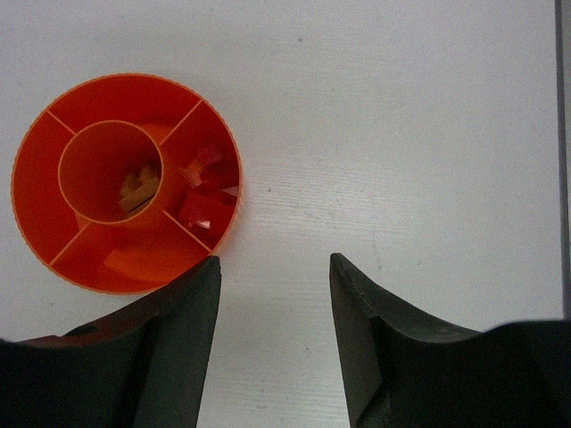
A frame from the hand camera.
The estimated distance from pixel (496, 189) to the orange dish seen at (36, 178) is 38.6 cm.
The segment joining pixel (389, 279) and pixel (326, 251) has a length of 6.3 cm.
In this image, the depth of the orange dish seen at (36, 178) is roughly 23.6 cm.
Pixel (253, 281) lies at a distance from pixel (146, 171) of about 13.3 cm.
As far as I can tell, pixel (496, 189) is 33.8 cm from the camera.
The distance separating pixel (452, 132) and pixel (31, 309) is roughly 42.0 cm.
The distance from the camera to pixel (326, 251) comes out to 32.3 cm.
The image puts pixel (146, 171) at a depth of 24.6 cm.
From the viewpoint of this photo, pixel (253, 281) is 31.7 cm away.
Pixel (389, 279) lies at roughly 32.3 cm from the camera.
